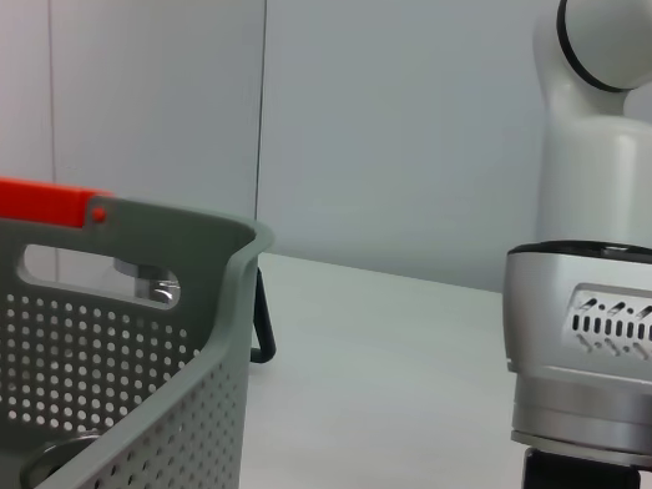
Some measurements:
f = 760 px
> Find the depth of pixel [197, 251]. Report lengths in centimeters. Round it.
around 43cm
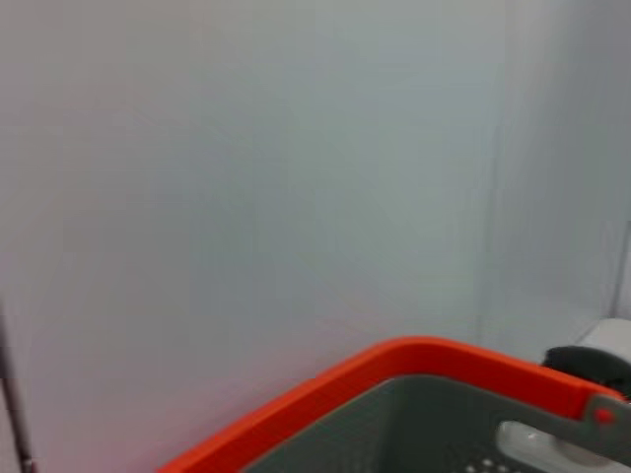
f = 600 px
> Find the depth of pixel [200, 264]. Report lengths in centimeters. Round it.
around 30cm
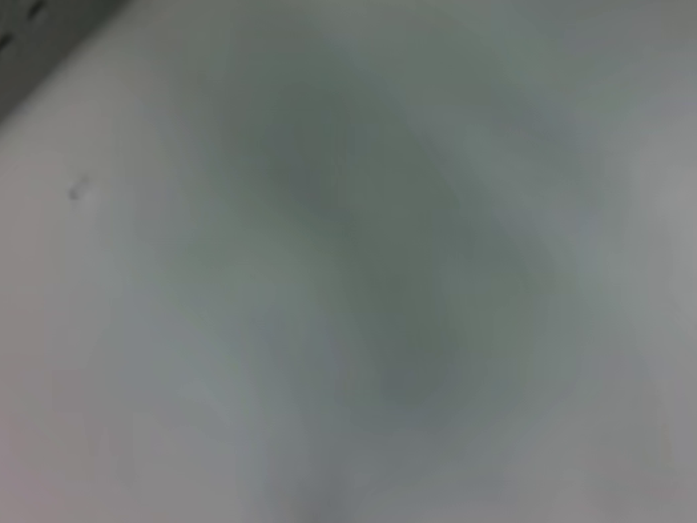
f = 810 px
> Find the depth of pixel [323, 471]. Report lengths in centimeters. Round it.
around 20cm
